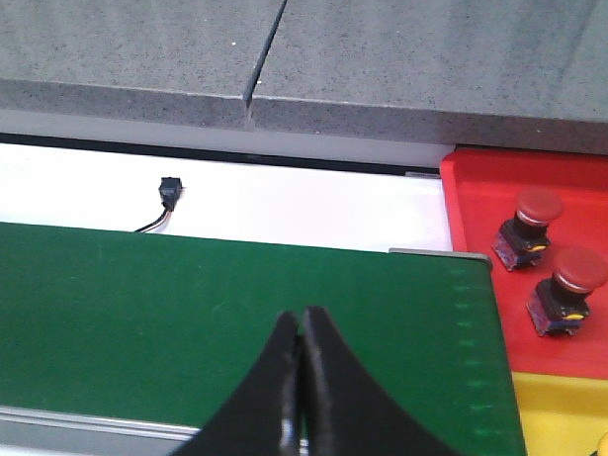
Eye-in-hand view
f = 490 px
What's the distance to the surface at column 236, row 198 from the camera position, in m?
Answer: Close to 0.526m.
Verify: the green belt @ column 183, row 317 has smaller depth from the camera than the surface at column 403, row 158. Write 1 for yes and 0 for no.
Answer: 1
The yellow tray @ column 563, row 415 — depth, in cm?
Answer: That's 36.8cm.
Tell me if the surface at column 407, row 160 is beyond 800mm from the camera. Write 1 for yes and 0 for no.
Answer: 0
